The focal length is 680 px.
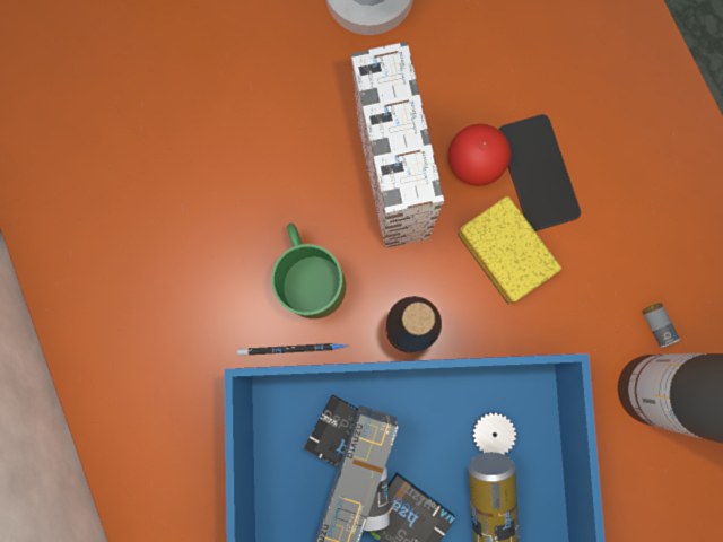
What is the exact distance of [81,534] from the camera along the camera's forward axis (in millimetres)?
801

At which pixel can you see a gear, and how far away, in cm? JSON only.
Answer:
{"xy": [499, 435], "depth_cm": 82.2}

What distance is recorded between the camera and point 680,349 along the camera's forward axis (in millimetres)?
853

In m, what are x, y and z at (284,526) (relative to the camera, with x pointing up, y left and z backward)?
(-0.317, 0.096, -0.837)

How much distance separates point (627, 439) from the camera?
2.759 feet

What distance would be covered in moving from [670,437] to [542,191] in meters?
0.346

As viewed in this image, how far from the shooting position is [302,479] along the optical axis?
844mm

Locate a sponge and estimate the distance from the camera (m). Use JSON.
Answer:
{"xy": [508, 250], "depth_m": 0.835}

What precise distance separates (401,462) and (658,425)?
0.303 metres

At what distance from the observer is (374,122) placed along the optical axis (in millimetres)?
676

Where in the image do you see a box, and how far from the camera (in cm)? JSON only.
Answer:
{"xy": [412, 515], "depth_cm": 81.0}

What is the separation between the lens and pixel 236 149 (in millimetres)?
905

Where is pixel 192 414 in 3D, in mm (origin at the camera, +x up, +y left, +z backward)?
(-183, 215, -861)

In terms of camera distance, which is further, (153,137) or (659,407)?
(153,137)

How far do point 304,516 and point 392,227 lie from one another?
0.379 meters

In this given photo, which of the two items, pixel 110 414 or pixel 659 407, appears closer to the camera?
pixel 659 407

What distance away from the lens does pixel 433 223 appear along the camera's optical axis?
0.771 metres

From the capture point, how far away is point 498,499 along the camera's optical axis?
2.445ft

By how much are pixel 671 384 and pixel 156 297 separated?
2.034 ft

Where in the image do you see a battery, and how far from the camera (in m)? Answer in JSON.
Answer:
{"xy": [660, 324], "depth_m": 0.833}
